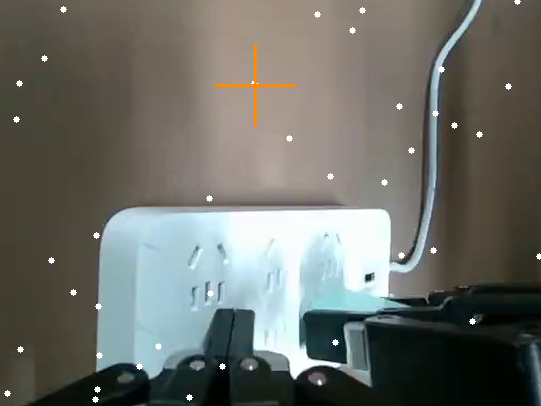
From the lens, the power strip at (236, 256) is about 16.4 centimeters away.
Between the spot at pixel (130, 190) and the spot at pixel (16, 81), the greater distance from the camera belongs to the spot at pixel (130, 190).
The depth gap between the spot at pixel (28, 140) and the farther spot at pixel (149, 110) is 3.4 centimeters.
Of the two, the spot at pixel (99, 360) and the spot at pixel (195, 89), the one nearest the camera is the spot at pixel (99, 360).
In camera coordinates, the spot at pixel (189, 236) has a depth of 14.6 centimeters.
